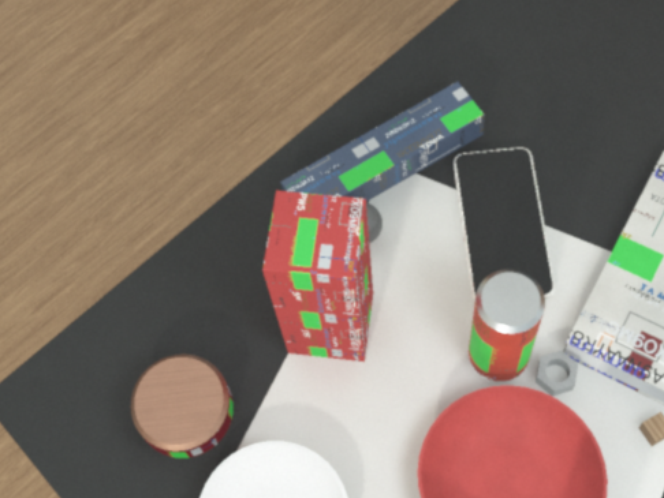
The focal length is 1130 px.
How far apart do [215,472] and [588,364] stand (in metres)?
0.333

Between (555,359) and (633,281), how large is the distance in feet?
0.314

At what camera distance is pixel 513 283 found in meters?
0.878

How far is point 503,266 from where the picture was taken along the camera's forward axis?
40.14 inches

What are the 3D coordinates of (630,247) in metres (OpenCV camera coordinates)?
(0.261, -0.001, 0.993)

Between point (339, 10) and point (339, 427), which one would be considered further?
point (339, 10)

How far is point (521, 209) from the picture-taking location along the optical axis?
3.415ft

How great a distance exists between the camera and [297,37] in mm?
2085

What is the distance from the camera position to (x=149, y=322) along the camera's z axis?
1029mm

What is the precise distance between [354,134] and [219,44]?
41.64 inches

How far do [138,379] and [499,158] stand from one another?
0.391 m

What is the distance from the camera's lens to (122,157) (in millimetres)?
2006

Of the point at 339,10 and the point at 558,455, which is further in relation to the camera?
the point at 339,10

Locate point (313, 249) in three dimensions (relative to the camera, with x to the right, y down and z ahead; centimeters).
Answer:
(-1.4, 0.0, 83.2)

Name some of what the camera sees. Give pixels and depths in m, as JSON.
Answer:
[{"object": "can", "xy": [504, 324], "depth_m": 0.865}, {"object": "nut", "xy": [562, 362], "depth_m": 0.977}, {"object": "box", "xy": [320, 273], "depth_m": 0.824}, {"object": "cube", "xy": [656, 429], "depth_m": 0.942}]

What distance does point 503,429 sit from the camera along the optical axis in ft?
3.157

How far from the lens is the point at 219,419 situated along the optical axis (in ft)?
3.128
